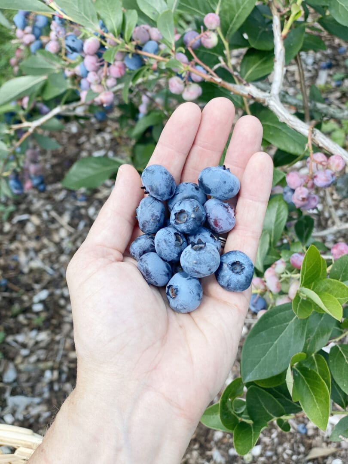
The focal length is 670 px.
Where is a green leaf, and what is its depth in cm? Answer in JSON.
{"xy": [272, 343], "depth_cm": 41.5}
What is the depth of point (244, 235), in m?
0.460
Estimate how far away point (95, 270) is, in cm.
42.5
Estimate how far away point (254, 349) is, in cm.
41.4
